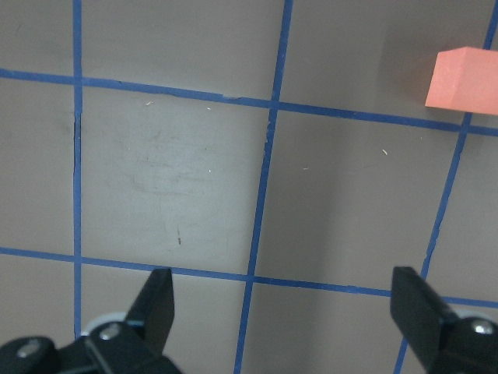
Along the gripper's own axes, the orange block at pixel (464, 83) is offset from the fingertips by twenty centimetres to the right, ten centimetres up and twenty-five centimetres forward.
